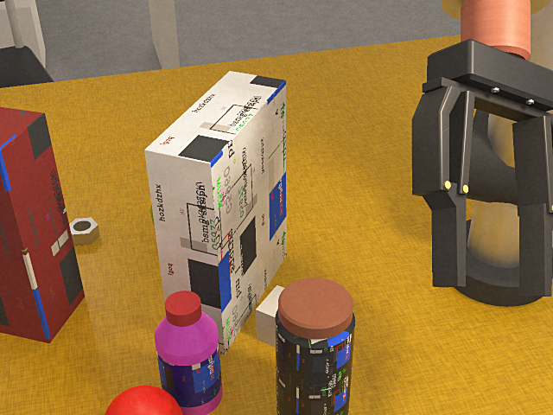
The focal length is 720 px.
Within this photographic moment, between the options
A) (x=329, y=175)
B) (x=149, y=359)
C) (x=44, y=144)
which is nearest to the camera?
(x=44, y=144)

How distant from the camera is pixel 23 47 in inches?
93.56

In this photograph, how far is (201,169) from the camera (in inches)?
22.85

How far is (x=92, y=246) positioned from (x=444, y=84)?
53.8 cm

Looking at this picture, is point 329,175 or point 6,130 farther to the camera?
point 329,175

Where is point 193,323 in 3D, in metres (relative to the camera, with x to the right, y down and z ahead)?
(-0.069, 0.097, 0.596)

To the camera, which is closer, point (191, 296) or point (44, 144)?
point (191, 296)

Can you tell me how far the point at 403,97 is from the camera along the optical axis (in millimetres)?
1157

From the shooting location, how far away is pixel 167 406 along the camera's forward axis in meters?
0.578

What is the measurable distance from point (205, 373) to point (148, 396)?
2.24 inches

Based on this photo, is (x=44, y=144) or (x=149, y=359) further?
(x=149, y=359)

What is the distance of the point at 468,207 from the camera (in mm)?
902

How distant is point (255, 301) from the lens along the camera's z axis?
754 mm

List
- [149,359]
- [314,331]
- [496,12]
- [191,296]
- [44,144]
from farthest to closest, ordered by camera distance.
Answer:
[149,359] > [44,144] > [191,296] > [314,331] > [496,12]

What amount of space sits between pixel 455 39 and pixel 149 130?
2.070 ft

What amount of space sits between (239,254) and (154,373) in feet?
0.460

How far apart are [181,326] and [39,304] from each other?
176 millimetres

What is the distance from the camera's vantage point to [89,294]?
77.6 centimetres

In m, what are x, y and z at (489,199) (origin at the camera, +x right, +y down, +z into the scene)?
(0.212, -0.008, 0.712)

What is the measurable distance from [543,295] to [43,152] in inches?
17.44

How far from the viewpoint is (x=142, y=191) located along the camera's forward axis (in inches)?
37.00

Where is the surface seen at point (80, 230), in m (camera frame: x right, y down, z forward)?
(-0.237, 0.028, 0.865)

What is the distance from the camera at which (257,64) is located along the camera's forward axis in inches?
49.89
